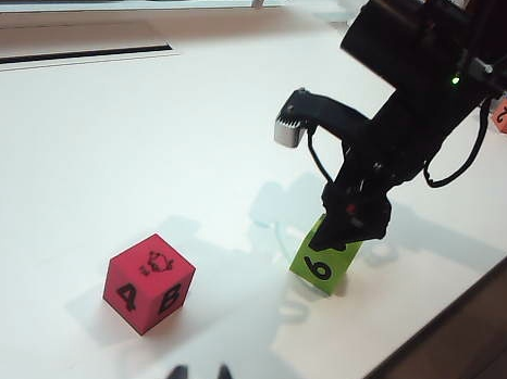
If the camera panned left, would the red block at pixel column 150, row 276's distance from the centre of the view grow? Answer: No
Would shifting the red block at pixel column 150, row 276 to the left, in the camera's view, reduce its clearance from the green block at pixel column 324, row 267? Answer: No
